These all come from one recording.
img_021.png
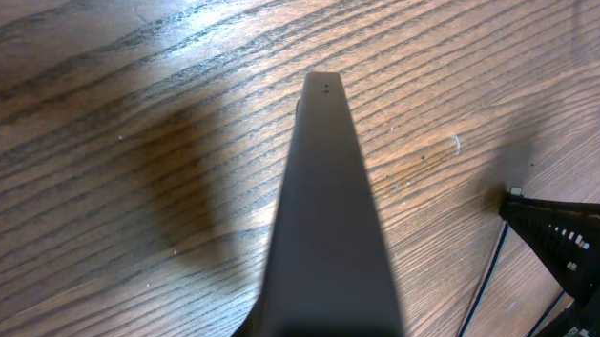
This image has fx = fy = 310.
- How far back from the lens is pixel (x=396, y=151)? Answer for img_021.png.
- 191 mm
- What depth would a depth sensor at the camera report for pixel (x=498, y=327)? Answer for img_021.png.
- 351 mm
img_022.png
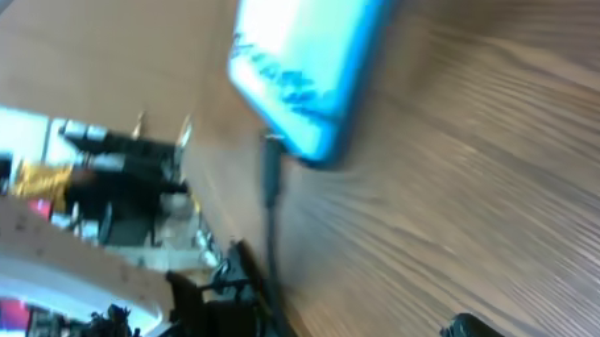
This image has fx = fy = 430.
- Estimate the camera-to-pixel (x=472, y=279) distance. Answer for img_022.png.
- 316 mm
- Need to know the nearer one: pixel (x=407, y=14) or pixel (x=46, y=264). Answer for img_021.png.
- pixel (x=46, y=264)
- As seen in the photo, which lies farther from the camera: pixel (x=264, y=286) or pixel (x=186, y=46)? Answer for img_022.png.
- pixel (x=186, y=46)
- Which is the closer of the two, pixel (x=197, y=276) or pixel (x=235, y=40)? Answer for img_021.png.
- pixel (x=235, y=40)
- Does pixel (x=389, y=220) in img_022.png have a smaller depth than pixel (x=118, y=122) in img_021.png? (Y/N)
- N
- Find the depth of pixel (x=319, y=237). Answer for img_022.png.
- 485 mm
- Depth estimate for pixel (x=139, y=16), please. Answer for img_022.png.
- 856 mm
